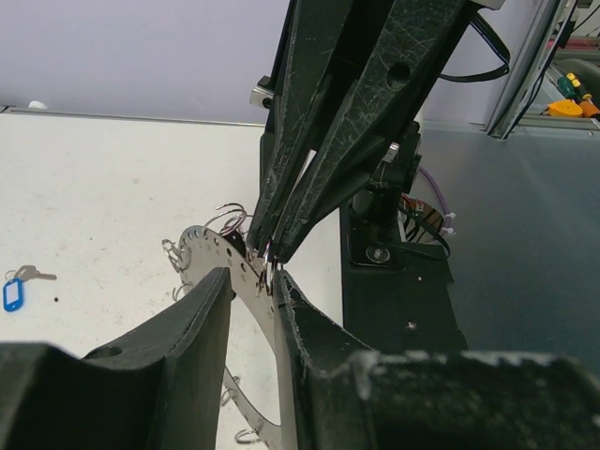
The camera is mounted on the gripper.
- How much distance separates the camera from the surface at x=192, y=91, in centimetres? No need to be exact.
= 79
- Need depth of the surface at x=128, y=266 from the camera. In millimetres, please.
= 498
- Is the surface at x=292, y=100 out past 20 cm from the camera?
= no
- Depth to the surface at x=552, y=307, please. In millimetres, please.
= 501
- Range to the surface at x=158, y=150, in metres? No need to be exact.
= 0.69
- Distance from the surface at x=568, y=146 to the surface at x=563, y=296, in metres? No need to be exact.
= 0.38
